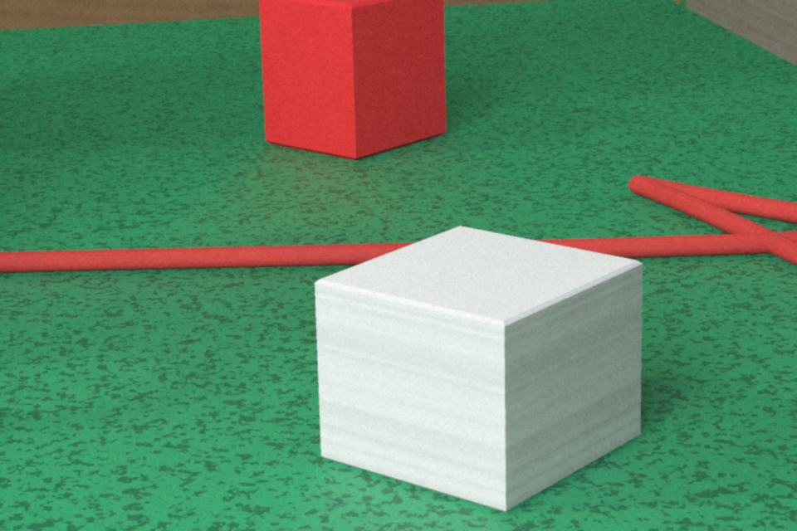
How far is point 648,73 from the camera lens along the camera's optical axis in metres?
0.690

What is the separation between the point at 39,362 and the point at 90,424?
1.55 inches

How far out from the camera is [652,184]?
0.529 metres

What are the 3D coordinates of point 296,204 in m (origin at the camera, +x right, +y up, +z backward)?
(-0.027, 0.016, -0.537)

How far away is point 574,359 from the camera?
0.350 meters

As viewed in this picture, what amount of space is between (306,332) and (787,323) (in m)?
0.105

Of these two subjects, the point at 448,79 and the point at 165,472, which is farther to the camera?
the point at 448,79

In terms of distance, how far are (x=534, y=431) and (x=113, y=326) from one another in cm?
13.2

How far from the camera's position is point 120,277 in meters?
0.477

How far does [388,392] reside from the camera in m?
0.352

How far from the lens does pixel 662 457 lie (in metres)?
0.364

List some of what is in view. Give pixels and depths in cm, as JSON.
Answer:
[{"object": "block", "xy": [480, 363], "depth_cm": 33.7}]

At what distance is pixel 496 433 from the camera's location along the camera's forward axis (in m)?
0.338

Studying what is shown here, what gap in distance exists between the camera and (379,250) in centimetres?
47.9

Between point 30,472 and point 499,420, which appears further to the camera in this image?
point 30,472

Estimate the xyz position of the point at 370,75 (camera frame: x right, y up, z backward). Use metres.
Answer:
(-0.008, 0.055, -0.577)

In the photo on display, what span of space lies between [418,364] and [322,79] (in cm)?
24.7

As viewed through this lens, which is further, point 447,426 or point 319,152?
point 319,152
